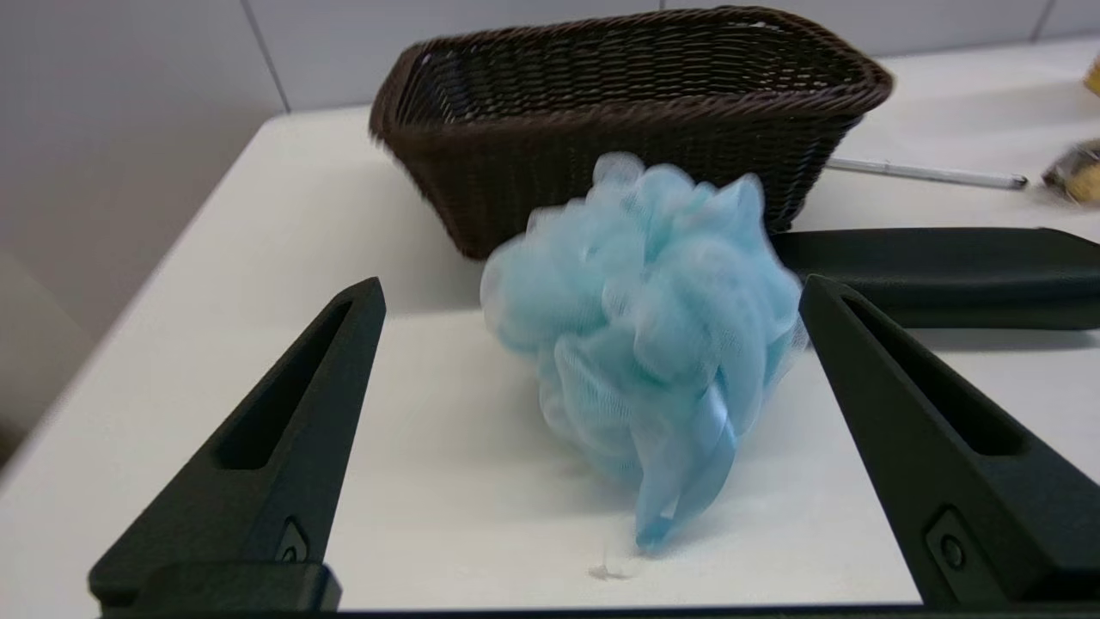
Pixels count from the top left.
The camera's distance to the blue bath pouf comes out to 8.3 inches.
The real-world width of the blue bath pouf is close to 4.8 inches.
